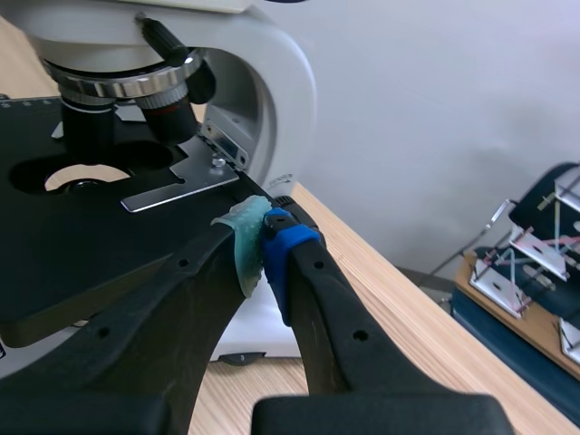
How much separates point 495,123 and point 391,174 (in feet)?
1.155

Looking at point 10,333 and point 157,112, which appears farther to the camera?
point 157,112

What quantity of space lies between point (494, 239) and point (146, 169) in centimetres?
135.0

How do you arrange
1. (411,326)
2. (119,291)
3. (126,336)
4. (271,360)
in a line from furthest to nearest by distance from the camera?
(411,326), (271,360), (119,291), (126,336)

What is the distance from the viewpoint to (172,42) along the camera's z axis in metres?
0.109

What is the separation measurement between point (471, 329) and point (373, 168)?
584 mm

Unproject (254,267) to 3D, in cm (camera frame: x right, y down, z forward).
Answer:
(-1.5, 1.8, 12.4)

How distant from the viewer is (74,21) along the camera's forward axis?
0.103 metres

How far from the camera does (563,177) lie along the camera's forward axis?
0.892 metres

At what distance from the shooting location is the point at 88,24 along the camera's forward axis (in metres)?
0.106

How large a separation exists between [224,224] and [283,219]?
0.064 ft

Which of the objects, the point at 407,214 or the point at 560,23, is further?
the point at 407,214

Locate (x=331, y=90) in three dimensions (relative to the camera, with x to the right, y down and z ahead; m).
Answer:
(0.103, -0.367, 1.035)

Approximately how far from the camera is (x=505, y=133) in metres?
1.122

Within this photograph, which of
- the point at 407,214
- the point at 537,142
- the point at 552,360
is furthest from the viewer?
the point at 407,214

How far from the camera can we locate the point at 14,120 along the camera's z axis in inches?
7.24

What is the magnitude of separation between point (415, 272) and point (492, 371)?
1.150m

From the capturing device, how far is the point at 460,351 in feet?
1.413

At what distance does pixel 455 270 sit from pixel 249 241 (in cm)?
134.1

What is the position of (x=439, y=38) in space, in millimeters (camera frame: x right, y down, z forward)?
(381, -471, 933)

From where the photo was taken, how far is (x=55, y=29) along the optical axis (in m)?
0.102

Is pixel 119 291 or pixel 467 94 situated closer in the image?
pixel 119 291

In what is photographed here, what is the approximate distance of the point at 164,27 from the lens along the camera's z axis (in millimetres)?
113
